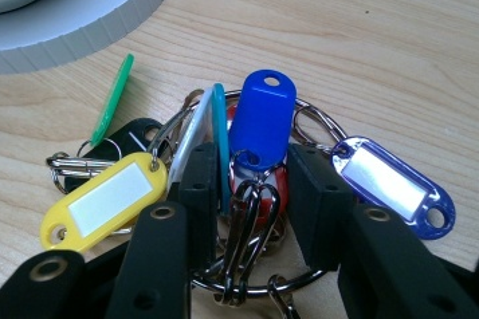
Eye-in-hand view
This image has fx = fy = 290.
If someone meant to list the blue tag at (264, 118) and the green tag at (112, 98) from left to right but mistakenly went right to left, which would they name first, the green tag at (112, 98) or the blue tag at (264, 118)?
the blue tag
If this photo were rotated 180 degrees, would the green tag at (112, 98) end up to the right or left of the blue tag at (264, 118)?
right
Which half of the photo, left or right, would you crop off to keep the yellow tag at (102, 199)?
right
